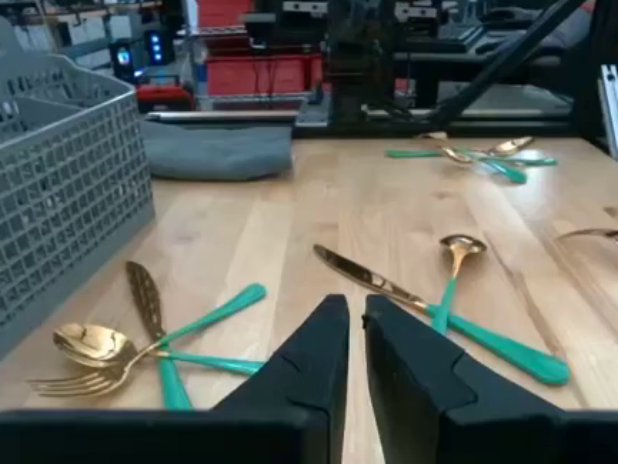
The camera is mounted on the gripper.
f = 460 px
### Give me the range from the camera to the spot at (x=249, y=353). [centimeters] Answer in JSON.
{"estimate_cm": 31.3}

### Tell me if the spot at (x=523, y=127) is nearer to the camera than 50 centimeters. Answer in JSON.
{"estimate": false}

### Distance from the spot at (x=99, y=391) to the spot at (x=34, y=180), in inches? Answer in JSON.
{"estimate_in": 6.1}

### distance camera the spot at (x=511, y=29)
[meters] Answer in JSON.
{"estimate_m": 1.340}

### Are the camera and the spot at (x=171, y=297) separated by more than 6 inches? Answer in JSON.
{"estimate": true}

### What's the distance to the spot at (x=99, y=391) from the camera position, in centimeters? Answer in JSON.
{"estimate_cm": 28.3}

